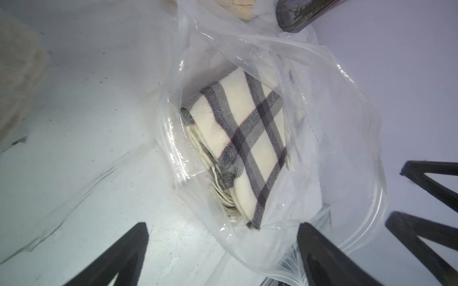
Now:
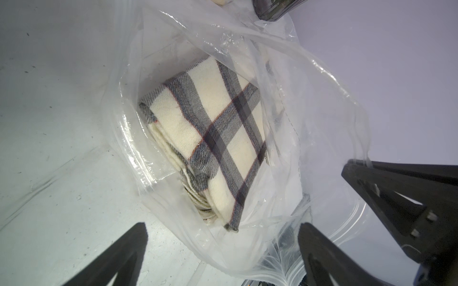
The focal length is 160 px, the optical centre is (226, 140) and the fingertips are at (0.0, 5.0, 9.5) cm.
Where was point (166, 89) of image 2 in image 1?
[203, 96]
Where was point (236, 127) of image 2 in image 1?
[259, 132]
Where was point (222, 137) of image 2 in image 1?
[247, 140]
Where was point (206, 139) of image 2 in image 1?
[234, 141]
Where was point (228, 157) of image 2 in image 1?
[251, 159]
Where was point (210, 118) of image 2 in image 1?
[237, 123]
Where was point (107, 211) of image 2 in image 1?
[150, 198]
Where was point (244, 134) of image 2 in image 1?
[266, 139]
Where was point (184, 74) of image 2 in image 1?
[217, 83]
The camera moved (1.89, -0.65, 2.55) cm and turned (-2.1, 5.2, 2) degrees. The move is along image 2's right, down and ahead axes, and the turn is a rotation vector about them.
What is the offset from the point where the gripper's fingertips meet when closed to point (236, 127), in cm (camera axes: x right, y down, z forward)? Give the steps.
Same point in image 1: (259, 132)
Lens distortion: small
With the camera's turn undone = (259, 132) rotated by (2.1, -5.2, -2) degrees = (244, 125)
Shift in x = 244 - 236 = 8 px, too small to triangulate
Depth ≈ 31.6 cm
Right of the camera ≈ 1.9 cm
Down from the camera ≈ -2.4 cm
From the fingertips = (right, down, depth) - fingertips = (1.9, -2.4, 31.6) - (0.0, 5.0, 9.5) = (1.9, -7.4, 22.1) cm
Is that point where the fingertips would close? no
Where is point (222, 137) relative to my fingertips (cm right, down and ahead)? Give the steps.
Same point in image 1: (247, 140)
Lens distortion: small
With the camera's turn undone = (247, 140) rotated by (2.1, -5.2, -2) degrees = (232, 134)
Shift in x = 232 - 222 = 10 px
Pixels from centre = 232 - 226 = 6 px
Depth = (focal length · move right - pixels from centre · move ahead) / shift = (160 · 1.89 - 6 · 2.55) / 10 = (302.4 - 15.3) / 10 = 287.1 / 10 = 28.7 cm
Right of the camera = (x - centre x) · depth / focal length = (222 - 226) · 28.7 / 160 = -0.7 cm
Down from the camera = (y - centre y) · depth / focal length = (137 - 140) · 28.7 / 160 = -0.5 cm
From the fingertips = (right, down, depth) - fingertips = (-0.7, -0.5, 28.7) - (0.0, 5.0, 9.5) = (-0.7, -5.5, 19.2) cm
Is that point where the fingertips would close? no
